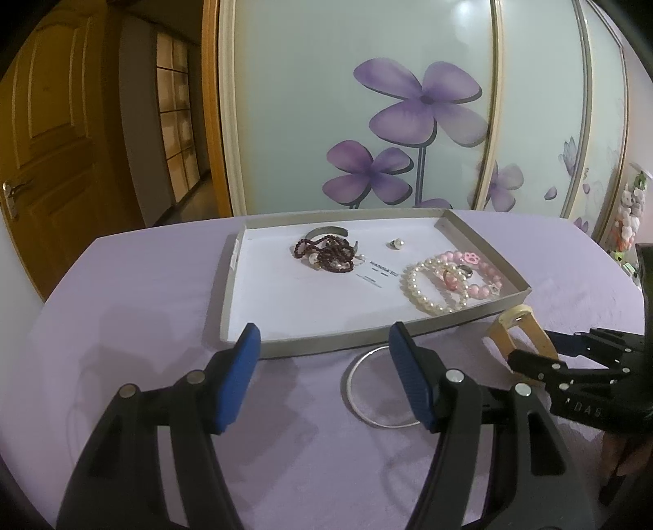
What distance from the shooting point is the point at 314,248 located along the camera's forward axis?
28.9 centimetres

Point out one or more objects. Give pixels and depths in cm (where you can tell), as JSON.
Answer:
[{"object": "tray", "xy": [229, 294], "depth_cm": 20.8}, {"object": "bangle", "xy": [349, 391]}]

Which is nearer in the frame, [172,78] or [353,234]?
[353,234]

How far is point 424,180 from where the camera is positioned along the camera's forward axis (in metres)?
0.73

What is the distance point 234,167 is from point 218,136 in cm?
10.1

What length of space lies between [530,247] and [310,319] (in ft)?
1.27

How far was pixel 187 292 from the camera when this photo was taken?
237 mm

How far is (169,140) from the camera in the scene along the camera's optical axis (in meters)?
2.01

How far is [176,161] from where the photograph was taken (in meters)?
2.22

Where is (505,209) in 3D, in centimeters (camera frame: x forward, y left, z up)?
(87.3, -79.3, 24.8)

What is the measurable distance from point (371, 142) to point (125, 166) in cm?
160.1

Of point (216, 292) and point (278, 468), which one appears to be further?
point (216, 292)

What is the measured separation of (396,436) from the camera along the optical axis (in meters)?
0.13

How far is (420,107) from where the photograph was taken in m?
0.58

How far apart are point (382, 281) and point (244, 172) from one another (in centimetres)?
56.0

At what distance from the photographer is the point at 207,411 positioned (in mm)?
61

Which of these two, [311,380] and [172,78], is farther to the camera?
[172,78]

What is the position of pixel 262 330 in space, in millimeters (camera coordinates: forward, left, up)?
(201, 53, -54)
